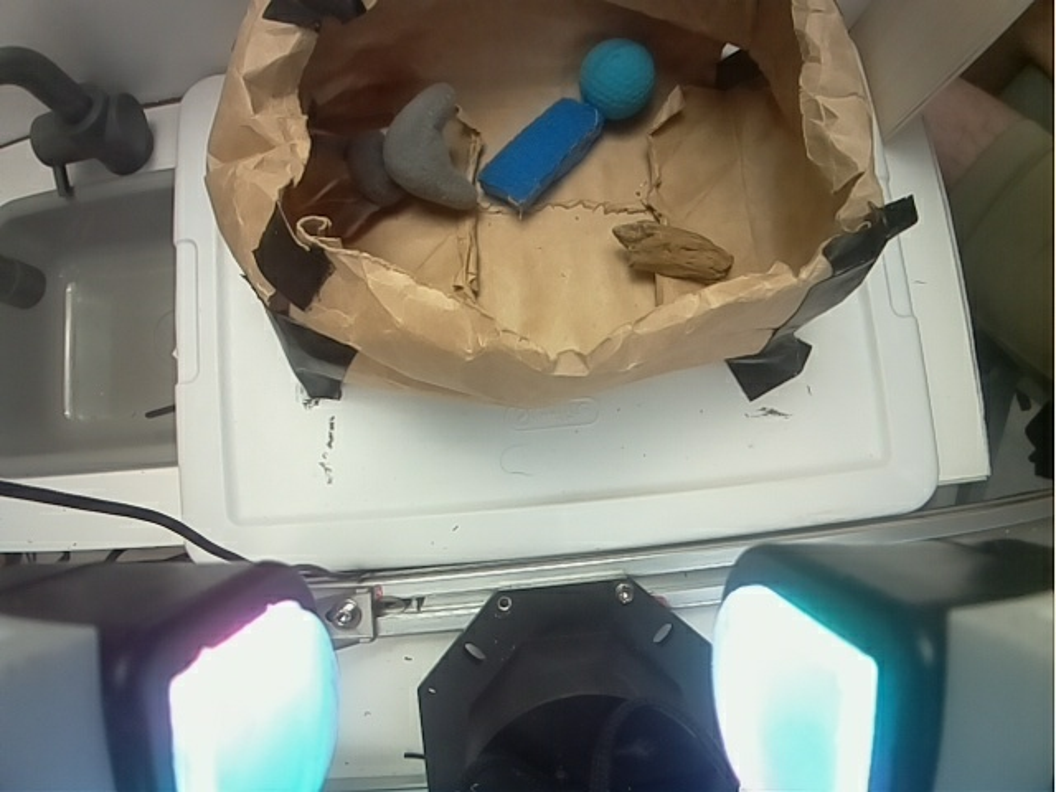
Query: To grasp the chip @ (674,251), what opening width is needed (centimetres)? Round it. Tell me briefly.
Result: About 3 centimetres across.
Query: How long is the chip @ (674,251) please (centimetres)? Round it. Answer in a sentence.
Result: My estimate is 6 centimetres.
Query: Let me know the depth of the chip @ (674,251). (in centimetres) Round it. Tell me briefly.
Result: Roughly 29 centimetres.
